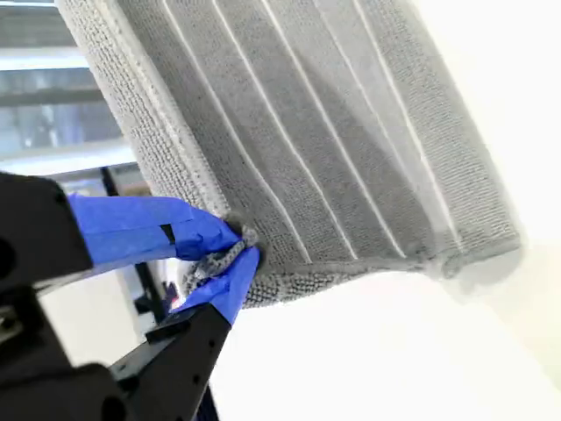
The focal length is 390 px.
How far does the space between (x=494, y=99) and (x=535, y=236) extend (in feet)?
0.191

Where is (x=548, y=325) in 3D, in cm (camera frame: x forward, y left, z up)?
(16.6, -11.1, -4.8)

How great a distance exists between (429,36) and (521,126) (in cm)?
5.7

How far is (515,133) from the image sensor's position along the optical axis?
0.160 m

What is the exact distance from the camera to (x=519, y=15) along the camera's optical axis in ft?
0.489

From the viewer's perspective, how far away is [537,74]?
14.9 centimetres

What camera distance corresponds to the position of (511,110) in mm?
159

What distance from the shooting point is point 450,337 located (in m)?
0.204

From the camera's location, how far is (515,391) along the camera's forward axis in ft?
0.599

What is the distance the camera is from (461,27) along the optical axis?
0.167 m

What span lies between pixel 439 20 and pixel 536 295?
124 mm

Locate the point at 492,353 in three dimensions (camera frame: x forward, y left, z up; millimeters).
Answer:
(188, -98, -68)

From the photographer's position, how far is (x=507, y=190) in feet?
0.547

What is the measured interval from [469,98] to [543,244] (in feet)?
0.222

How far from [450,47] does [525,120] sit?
0.045 metres

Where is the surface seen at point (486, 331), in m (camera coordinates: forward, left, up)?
(0.187, -0.096, -0.057)

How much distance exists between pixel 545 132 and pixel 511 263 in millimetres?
56

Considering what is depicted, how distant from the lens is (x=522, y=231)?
0.165 m
